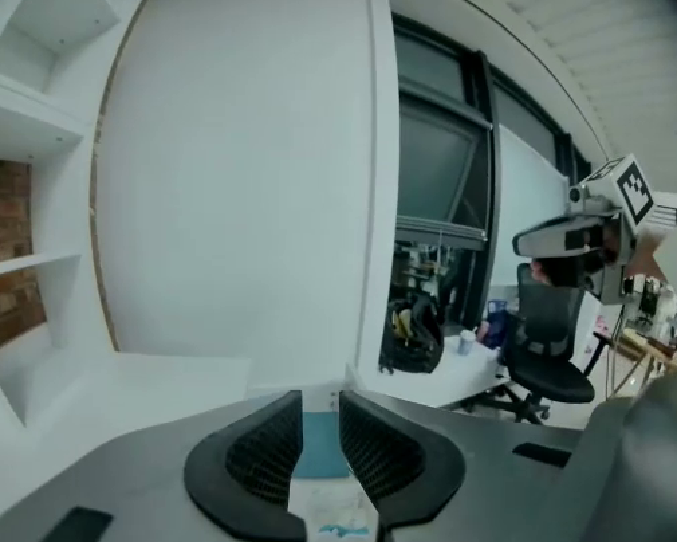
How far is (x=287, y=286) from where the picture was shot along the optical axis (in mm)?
713

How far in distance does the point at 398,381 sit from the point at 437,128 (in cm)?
155.5

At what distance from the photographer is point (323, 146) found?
66.3cm

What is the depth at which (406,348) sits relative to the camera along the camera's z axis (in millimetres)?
942

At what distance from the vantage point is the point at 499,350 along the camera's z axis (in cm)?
118.5

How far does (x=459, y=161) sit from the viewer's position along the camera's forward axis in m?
1.34

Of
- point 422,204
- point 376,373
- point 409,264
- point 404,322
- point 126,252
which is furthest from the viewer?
point 422,204

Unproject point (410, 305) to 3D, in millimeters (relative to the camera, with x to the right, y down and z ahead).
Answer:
(425, 193, 1155)

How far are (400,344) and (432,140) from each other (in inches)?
51.37

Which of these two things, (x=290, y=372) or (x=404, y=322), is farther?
(x=404, y=322)

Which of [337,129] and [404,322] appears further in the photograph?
[404,322]

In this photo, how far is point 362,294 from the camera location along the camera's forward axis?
31.66 inches

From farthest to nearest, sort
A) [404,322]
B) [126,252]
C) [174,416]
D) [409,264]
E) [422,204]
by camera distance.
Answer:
1. [422,204]
2. [409,264]
3. [404,322]
4. [126,252]
5. [174,416]

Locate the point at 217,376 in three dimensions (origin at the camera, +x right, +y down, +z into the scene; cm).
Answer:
(-23.6, 20.5, 32.5)

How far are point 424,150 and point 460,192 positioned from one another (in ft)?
1.52

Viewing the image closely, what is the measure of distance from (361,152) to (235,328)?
2.629 ft

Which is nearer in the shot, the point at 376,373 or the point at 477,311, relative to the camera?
the point at 376,373

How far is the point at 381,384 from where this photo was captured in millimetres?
896

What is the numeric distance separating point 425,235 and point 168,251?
122.6 centimetres

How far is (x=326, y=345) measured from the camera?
0.80 meters

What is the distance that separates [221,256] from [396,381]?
958 mm

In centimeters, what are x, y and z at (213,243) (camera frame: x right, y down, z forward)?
(-41.9, -10.2, 61.6)

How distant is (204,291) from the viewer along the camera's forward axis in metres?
0.63
